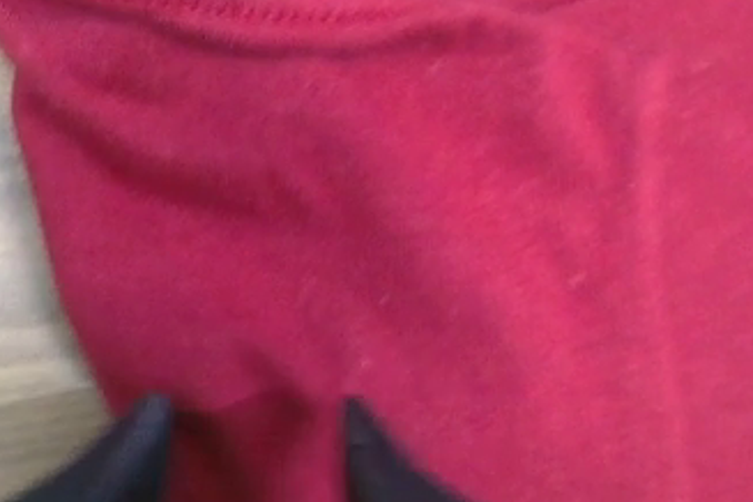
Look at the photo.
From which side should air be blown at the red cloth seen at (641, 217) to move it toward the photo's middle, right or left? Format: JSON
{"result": "right"}
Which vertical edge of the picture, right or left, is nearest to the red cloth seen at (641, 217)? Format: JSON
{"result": "right"}
